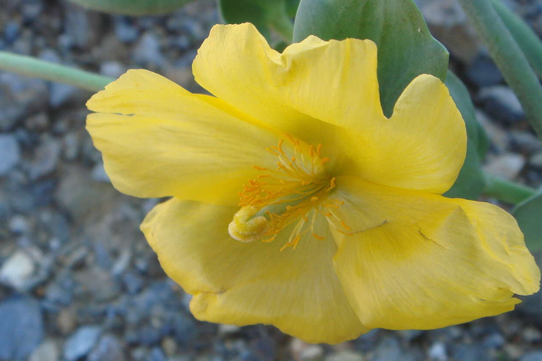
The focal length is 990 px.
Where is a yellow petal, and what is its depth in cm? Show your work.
Pixel: (339, 106)
Endpoints: (201, 47), (462, 159)
Size in pixels = √((462 - 201)² + (159 - 47)²) = 284 px
Physical size ≈ 3.8 cm
Depth = focal length × physical size / size in pixels = 990 × 3.8 / 284 = 13.2 cm
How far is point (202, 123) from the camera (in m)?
0.140
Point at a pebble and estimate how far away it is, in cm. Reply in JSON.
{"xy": [11, 328], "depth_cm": 21.4}
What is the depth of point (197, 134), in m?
0.141
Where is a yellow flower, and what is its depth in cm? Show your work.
Pixel: (310, 193)
Endpoints: (91, 101), (536, 288)
Size in pixels = √((536 - 91)² + (288 - 101)²) = 483 px
Physical size ≈ 6.8 cm
Depth = focal length × physical size / size in pixels = 990 × 6.8 / 483 = 13.9 cm
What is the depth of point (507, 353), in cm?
20.5
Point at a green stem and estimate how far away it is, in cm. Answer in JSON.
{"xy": [509, 18], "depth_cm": 17.3}
